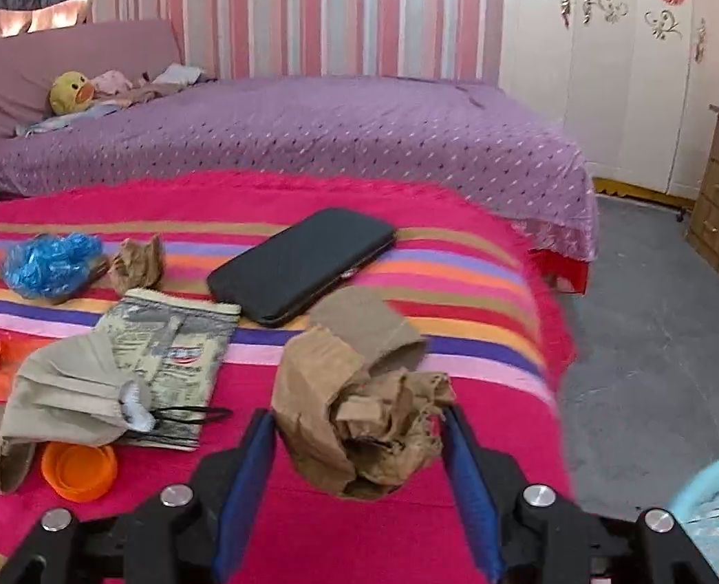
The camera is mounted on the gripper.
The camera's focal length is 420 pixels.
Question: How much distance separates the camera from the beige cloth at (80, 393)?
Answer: 16.9 cm

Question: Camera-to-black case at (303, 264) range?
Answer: 31.2 cm

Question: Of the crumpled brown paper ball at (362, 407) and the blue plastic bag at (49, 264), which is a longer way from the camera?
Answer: the blue plastic bag

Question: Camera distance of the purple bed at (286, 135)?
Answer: 96.7 cm

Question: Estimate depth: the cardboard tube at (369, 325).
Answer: 22.1 cm

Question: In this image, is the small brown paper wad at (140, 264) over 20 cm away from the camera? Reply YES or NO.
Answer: YES

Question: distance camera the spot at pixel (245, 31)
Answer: 249.5 cm

